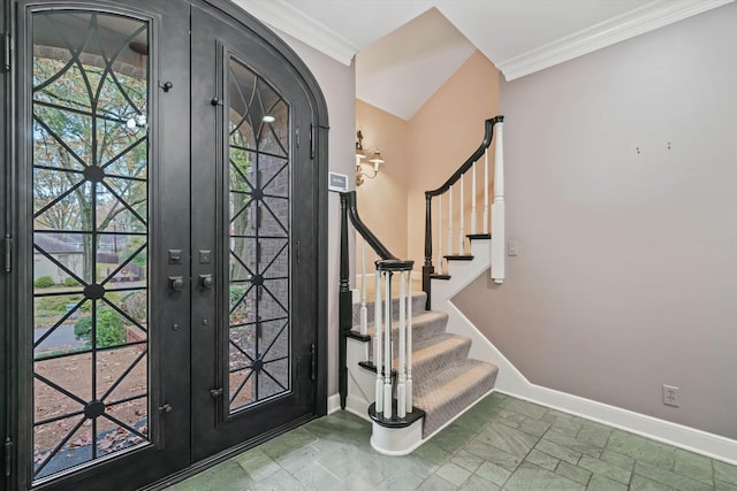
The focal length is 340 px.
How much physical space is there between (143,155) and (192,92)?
0.43 meters

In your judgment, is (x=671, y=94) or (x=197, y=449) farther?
(x=671, y=94)

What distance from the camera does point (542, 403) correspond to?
2.64m

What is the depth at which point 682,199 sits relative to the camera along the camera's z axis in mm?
2117

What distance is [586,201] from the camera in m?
2.47

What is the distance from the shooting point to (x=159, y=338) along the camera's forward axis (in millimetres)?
1674

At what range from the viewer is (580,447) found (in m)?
2.05

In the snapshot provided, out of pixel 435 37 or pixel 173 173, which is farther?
pixel 435 37

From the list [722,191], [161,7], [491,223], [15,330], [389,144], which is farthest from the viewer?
[389,144]

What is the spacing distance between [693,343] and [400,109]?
11.9 feet

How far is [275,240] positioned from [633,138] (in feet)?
8.24

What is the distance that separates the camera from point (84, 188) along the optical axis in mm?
1487

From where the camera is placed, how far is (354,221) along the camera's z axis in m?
2.52

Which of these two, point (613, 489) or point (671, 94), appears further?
point (671, 94)

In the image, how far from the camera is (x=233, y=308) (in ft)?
6.43

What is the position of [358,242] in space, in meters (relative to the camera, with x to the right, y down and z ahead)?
(-0.11, -0.04, 3.67)

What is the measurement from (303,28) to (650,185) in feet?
8.34

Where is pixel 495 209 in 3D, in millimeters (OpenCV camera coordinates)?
(1098, -308, 2891)

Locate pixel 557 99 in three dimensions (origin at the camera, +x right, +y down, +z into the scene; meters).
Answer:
(1.48, -1.14, 2.61)

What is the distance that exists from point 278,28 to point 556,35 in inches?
77.7

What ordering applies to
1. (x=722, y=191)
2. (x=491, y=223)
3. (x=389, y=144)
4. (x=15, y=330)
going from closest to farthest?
(x=15, y=330) → (x=722, y=191) → (x=491, y=223) → (x=389, y=144)

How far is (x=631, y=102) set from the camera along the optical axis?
7.52 ft

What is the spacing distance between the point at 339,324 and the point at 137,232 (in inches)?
56.5
